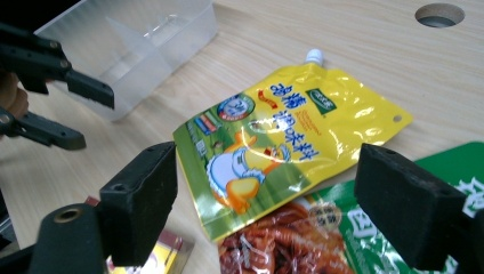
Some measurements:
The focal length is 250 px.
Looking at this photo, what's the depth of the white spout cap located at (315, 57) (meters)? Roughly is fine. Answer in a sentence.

The z-distance from the camera to the white spout cap located at (315, 57) is 0.28m.

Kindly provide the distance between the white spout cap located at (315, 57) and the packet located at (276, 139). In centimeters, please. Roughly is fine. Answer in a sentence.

The segment joining the white spout cap located at (315, 57) and the packet located at (276, 139) has a length of 12cm.

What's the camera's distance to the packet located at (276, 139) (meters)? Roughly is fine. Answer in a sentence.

Along the camera's viewing axis, the packet located at (276, 139) is 0.24m out.

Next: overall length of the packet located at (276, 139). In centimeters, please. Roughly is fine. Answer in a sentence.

The object referred to as the packet located at (276, 139) is roughly 20cm long.

